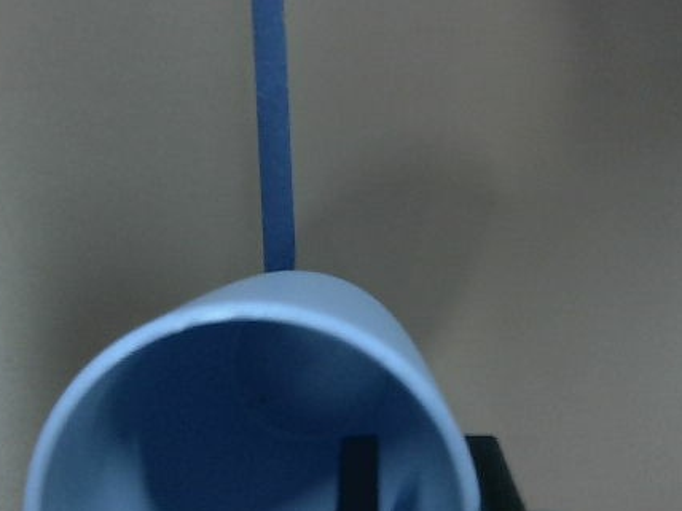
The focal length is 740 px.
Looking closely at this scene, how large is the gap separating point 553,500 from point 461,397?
0.155ft

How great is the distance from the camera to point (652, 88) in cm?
23.1

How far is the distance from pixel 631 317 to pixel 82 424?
17.2 centimetres

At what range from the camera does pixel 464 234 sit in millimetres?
233

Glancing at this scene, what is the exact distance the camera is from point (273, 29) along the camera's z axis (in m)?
0.223

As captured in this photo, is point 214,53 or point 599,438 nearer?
point 214,53

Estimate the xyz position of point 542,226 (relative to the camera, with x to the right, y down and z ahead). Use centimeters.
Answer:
(6.4, -0.9, 23.4)

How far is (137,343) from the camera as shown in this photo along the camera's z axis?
13.1cm

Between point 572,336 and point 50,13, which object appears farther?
point 572,336

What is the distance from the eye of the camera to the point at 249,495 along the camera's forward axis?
20.5 centimetres

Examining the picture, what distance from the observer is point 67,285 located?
0.228 m

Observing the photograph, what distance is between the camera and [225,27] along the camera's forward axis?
0.222 m

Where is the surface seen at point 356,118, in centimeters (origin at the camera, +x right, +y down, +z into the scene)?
(0.5, -4.3, 22.7)

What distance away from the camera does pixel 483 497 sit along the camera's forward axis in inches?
5.23

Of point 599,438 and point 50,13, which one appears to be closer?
point 50,13

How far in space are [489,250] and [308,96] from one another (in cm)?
7.5

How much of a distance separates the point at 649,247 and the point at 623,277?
0.042 feet

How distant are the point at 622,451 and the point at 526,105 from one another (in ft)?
0.387

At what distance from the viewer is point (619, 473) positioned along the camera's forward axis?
0.805ft

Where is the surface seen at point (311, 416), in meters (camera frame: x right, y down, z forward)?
(-0.009, 0.051, 0.236)

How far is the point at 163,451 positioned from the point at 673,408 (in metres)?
0.164
